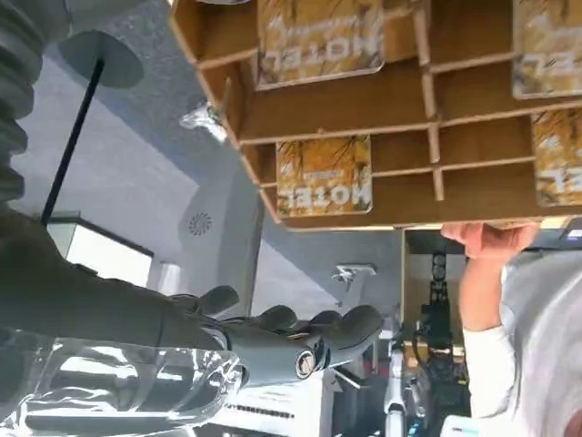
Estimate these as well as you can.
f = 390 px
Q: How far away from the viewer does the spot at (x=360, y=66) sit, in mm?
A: 156
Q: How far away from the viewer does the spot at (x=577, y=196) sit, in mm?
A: 172
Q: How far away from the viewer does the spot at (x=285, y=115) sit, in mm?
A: 212
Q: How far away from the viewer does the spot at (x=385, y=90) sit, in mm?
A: 195
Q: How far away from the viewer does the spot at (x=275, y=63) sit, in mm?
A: 169
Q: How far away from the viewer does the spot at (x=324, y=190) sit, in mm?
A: 220
